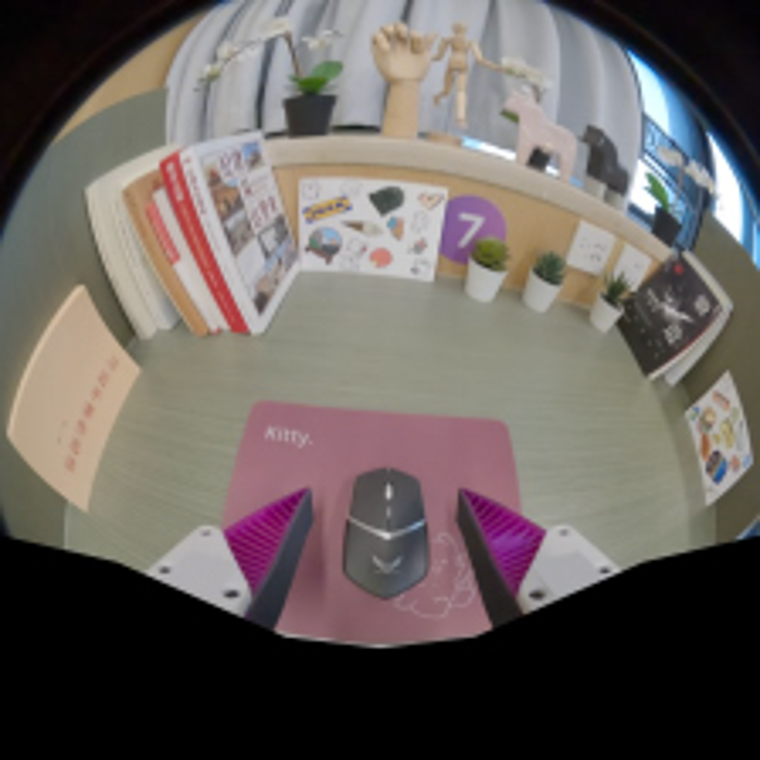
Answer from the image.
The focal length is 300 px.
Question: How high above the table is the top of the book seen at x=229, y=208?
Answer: 22.7cm

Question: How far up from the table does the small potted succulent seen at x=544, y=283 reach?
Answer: 9.4cm

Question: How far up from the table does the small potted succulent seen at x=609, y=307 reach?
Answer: 9.5cm

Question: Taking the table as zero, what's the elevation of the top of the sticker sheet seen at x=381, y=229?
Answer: 14.4cm

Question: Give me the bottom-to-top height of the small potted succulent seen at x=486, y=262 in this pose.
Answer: 9.1cm

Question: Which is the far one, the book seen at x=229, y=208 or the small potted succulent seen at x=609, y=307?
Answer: The small potted succulent

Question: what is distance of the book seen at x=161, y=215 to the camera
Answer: 21.4cm

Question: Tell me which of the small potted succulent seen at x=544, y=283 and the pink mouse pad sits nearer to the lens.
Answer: The pink mouse pad

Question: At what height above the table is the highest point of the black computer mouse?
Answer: 3.9cm

